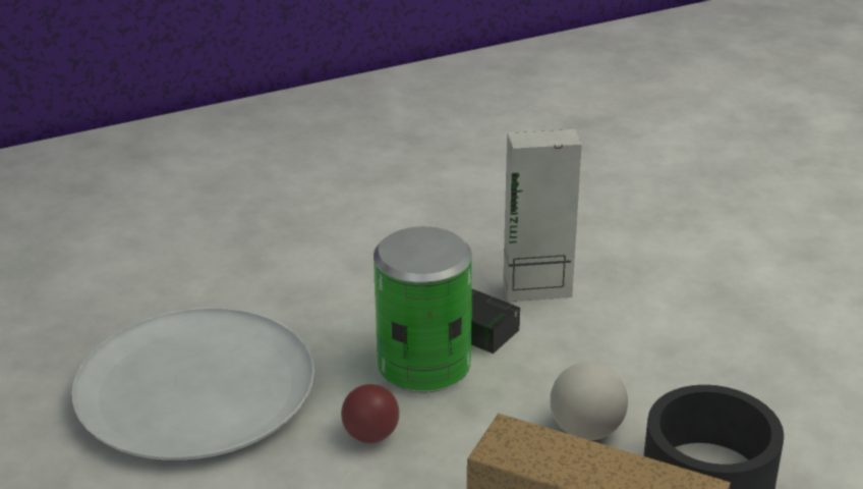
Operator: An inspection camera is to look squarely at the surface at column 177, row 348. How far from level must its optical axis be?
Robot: 90°
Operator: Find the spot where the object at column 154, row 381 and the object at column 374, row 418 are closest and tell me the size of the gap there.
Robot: 3.5 centimeters
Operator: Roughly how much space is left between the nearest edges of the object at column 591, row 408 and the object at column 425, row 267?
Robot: 7.9 centimeters
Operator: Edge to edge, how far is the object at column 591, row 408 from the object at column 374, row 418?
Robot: 11.0 centimeters
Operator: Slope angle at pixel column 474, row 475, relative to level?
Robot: 90°
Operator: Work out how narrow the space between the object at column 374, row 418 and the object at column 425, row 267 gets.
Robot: 3.3 centimeters
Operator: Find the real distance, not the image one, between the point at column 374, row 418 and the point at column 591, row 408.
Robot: 15.5 centimeters
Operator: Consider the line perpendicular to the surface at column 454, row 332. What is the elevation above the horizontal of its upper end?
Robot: 0°
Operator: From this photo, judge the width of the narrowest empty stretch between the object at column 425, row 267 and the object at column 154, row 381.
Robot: 5.0 centimeters
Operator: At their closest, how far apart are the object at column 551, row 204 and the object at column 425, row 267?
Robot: 7.5 centimeters
